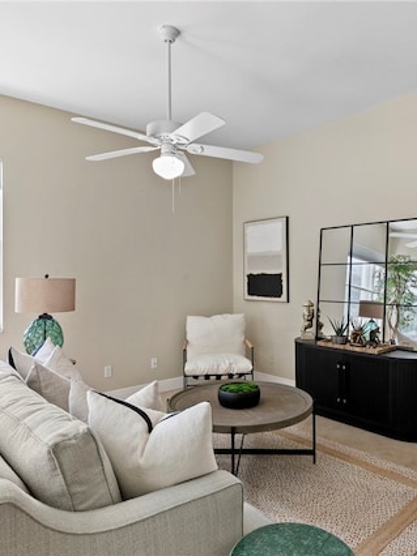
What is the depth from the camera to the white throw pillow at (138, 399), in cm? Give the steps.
Edge pixels: (68, 401), (160, 402)
True span across the line of sight ~ 37.6 cm
Apparent span = sqrt((160 - 68)**2 + (402 - 401)**2) = 92 px
Focal length ~ 420 px
Distance from the camera = focal length * true span / apparent span = 420 * 37.6 / 92 = 171.7 cm
